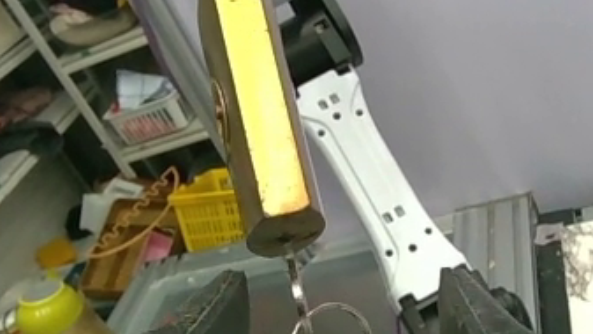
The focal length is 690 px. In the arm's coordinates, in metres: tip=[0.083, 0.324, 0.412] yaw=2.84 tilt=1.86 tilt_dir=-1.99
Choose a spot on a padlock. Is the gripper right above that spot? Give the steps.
Padlock: pixel (252, 101)
Where the gripper would land: (344, 284)
Error right in the picture ≈ 0.002 m
Error up in the picture ≈ -0.003 m
Picture right, in the arm's axes = (cos(yaw), sin(yaw)) = (cos(2.84), sin(2.84)) = (-0.955, 0.297)
Picture up, in the arm's axes = (-sin(yaw), cos(yaw)) = (-0.297, -0.955)
Move = error right × picture right + error up × picture up = 0.002 × (-0.955, 0.297) + (-0.003) × (-0.297, -0.955) = (-0.001, 0.003) m
Goal = tip + move = (0.083, 0.324) + (-0.001, 0.003) = (0.082, 0.327) m
Distance to move = √((-0.001)² + 0.003²) = 0.003 m
Lined up (within 0.02 m)? 0.003 < 0.02, so yes
